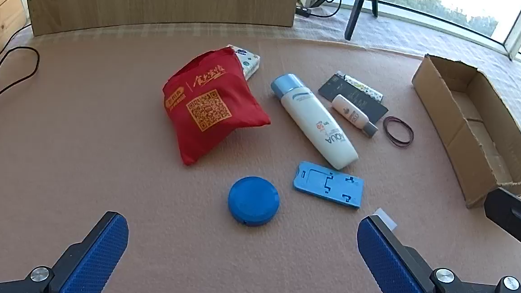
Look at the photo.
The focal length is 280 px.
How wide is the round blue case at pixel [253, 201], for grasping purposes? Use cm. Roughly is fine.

Around 5 centimetres across.

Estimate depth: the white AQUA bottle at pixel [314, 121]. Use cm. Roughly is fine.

Estimated at 31 centimetres.

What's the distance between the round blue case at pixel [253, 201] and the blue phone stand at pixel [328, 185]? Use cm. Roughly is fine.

~8 centimetres

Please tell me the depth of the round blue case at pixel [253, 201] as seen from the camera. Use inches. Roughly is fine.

That's 10 inches.

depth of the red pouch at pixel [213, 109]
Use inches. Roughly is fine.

About 11 inches from the camera.

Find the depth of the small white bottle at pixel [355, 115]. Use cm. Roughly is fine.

Somewhere near 34 centimetres.

